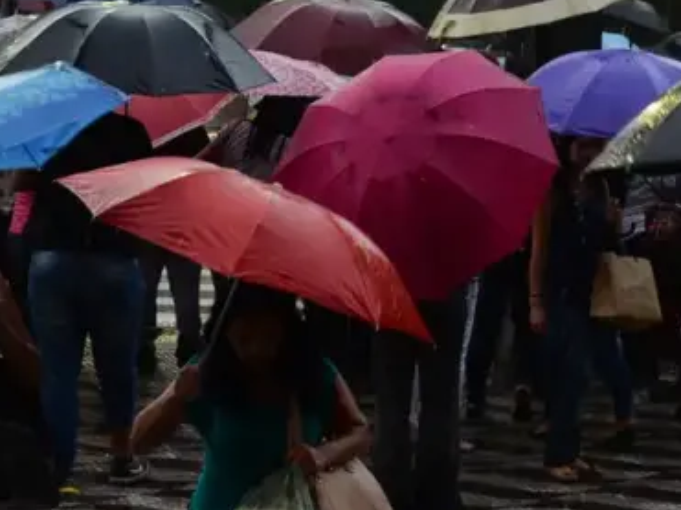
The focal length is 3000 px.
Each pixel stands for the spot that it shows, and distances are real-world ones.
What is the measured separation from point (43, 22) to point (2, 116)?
6327mm

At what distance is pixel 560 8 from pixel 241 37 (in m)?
2.22

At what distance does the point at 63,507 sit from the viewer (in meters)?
12.7

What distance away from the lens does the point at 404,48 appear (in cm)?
1630

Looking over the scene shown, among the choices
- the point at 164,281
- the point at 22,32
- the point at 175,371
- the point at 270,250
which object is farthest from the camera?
the point at 164,281

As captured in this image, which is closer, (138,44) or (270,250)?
(270,250)

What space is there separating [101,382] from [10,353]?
579cm

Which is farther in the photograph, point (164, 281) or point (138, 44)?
point (164, 281)

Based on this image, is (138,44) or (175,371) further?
(175,371)

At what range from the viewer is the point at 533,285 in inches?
548

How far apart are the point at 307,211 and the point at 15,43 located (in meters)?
6.02

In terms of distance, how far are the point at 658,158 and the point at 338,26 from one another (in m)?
9.63

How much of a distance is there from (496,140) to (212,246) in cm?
443

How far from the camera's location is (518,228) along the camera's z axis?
11.3m

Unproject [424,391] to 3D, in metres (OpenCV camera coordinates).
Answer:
(0.35, 0.57, 12.58)

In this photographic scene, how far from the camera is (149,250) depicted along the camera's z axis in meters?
15.2

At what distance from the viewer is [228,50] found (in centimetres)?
1324

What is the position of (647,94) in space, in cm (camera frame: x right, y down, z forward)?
(150, -79, 1490)

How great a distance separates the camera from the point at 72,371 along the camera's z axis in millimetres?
12675

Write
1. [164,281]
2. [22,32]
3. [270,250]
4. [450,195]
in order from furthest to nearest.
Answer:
1. [164,281]
2. [22,32]
3. [450,195]
4. [270,250]

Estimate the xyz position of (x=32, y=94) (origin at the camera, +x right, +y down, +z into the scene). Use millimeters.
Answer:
(-757, -395, 7358)

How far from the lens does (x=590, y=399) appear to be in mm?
17354

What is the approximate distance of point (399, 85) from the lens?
11.4 m
